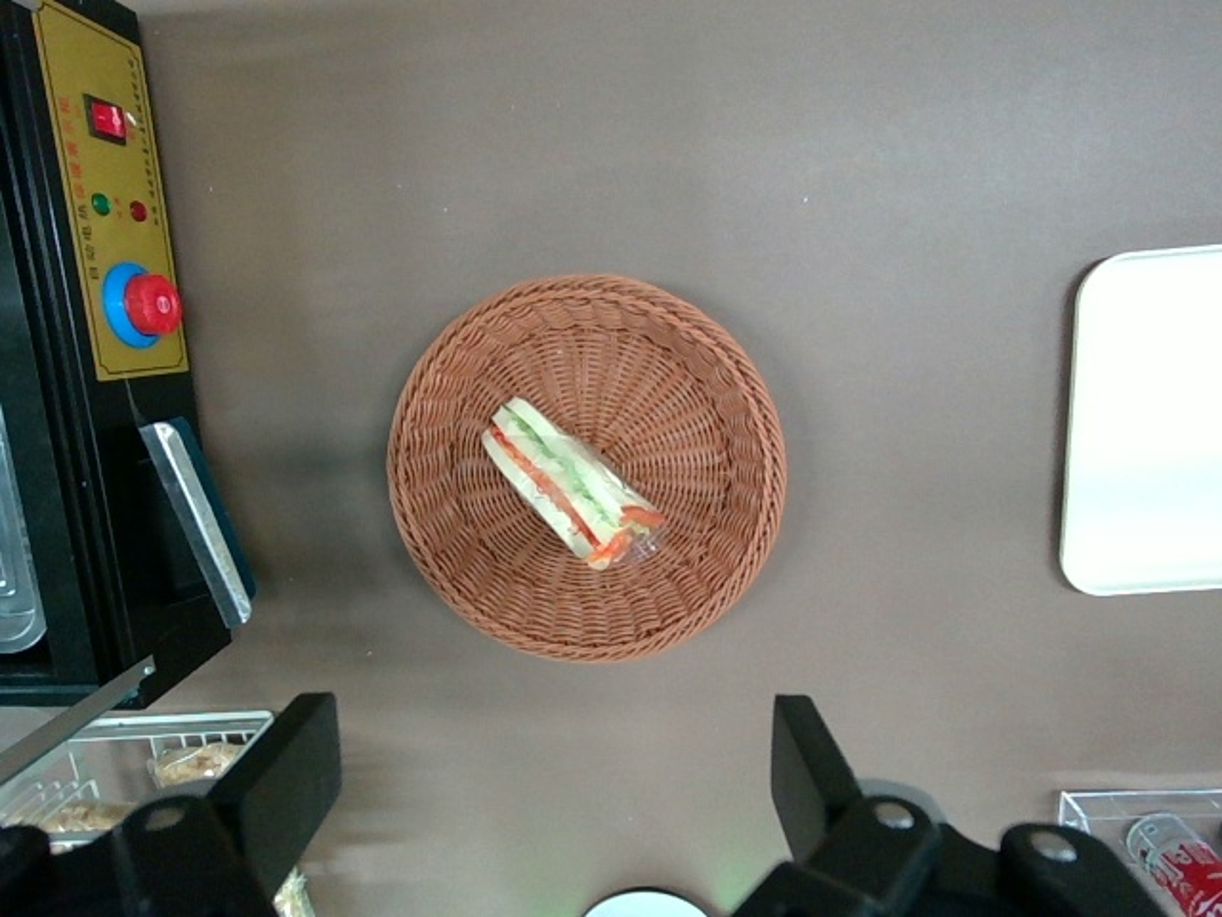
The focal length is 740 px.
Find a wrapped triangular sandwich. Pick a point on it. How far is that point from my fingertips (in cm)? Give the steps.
Where the fingertips would meet: at (561, 705), depth ≈ 16.3 cm
Wrapped triangular sandwich: at (569, 480), depth ≈ 50.4 cm
Forward = object depth − fingertip depth = 50.4 − 16.3 = 34.1 cm
Right of the fingertips ≈ -1.9 cm
Down from the fingertips ≈ -4.4 cm
Straight-line distance = √(forward² + right² + down²) = √(34.1² + (-1.9)² + (-4.4)²) = 34.4 cm
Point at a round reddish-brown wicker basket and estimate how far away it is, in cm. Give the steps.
Pixel: (461, 556)
Edge pixels: (388, 468), (785, 468)
Span in the image = 785 − 388 = 397 px
True span ≈ 29.1 cm
Distance from the camera = focal length × true span / span in the image = 740 × 29.1 / 397 = 54.2 cm
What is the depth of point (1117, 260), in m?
0.533
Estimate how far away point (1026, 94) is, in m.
0.514
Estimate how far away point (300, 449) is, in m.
0.607
